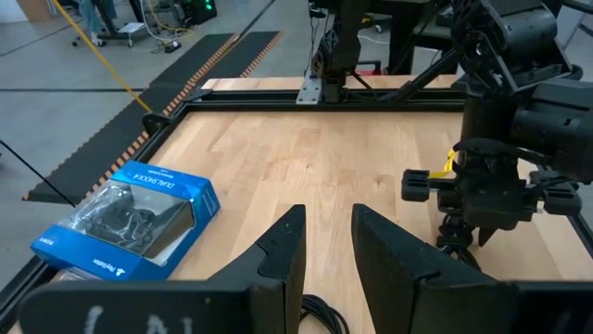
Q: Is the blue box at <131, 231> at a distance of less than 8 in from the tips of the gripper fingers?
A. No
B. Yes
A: A.
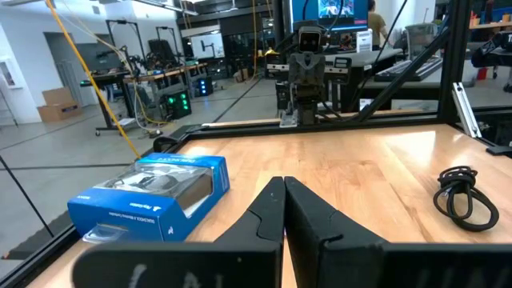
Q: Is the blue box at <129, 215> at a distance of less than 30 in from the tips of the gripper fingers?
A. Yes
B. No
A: A.
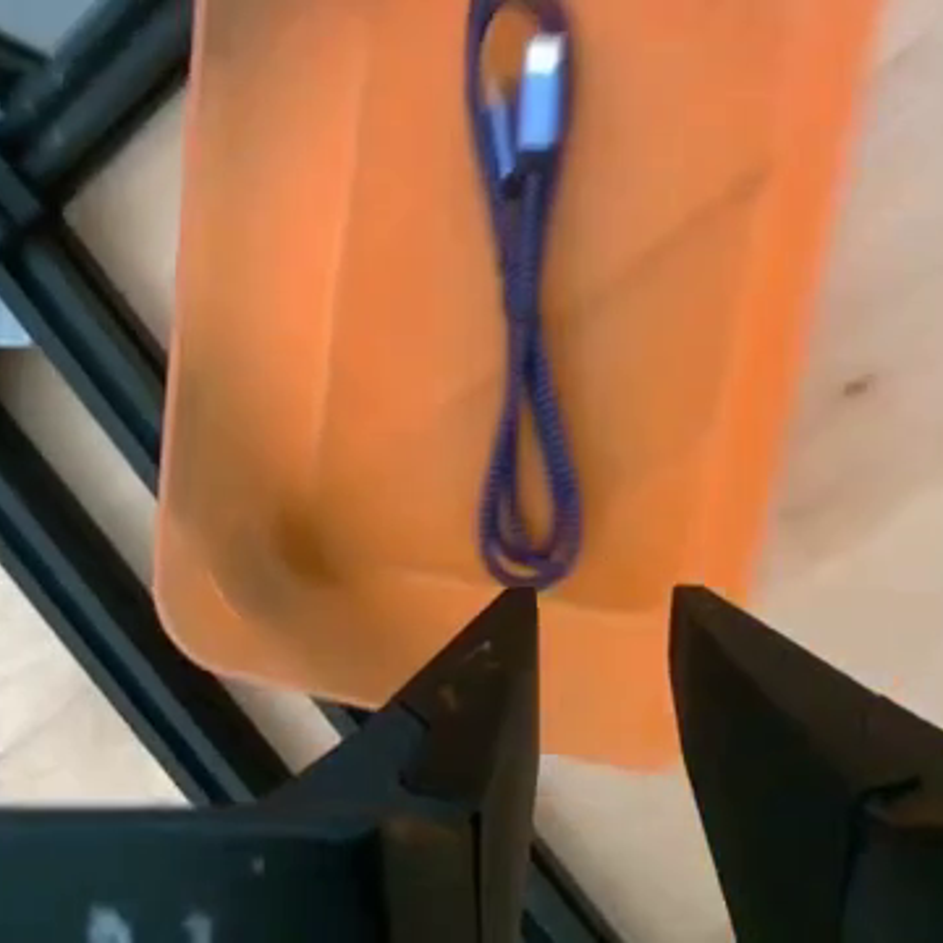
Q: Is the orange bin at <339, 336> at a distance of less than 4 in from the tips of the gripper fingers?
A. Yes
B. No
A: B.
